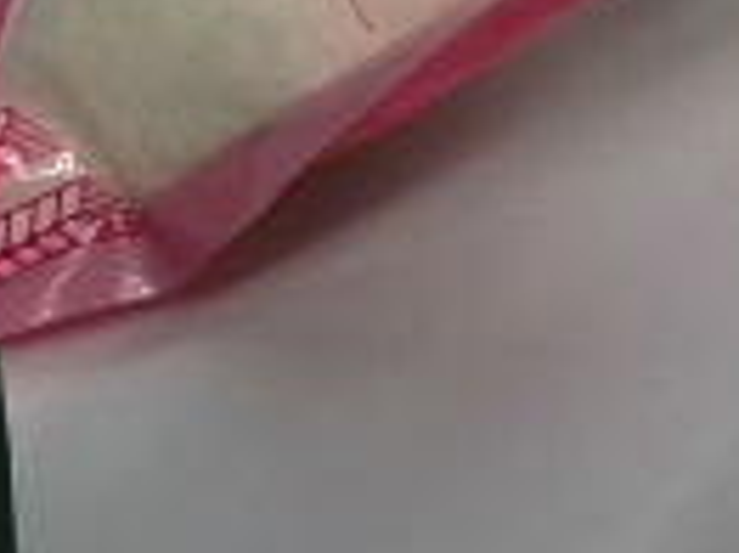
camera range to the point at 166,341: 151 mm
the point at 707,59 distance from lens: 190 mm
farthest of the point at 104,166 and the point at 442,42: the point at 104,166
